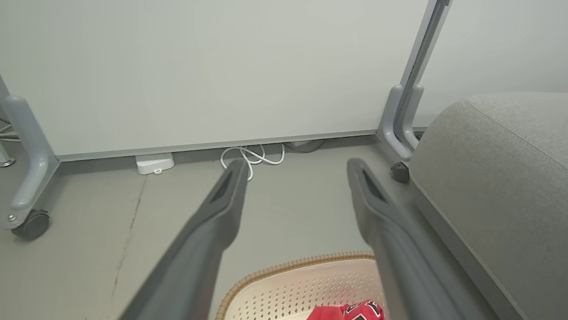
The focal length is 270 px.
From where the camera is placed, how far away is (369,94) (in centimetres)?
77.4

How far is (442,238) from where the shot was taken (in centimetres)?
57.4

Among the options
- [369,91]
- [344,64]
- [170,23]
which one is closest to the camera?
[170,23]

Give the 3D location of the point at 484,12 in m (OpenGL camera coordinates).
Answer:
(0.566, 0.416, -0.666)

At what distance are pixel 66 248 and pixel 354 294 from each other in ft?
1.98

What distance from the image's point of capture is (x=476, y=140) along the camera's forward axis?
45.7cm

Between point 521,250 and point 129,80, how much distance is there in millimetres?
819

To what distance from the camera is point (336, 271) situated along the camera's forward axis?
0.44 m

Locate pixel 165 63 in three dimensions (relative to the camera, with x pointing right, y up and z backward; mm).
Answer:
(-265, 217, -597)

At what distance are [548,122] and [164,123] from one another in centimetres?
81.5

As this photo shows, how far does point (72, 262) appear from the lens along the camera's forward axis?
0.56m

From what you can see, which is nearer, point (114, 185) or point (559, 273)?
point (559, 273)

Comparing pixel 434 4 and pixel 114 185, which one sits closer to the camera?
pixel 434 4

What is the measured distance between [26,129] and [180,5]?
18.05 inches

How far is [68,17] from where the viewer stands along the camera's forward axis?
0.50 m

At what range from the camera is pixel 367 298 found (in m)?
0.46

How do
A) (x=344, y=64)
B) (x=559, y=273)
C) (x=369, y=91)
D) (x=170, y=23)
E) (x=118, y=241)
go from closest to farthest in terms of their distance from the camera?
1. (x=559, y=273)
2. (x=170, y=23)
3. (x=118, y=241)
4. (x=344, y=64)
5. (x=369, y=91)

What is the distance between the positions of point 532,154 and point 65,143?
0.98 meters

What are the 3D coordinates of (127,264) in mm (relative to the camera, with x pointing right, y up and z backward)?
(-320, -215, -568)

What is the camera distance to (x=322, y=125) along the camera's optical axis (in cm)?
81.0

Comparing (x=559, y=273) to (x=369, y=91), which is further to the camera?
(x=369, y=91)

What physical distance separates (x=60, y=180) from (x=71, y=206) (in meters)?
0.11

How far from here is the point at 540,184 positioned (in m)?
0.36
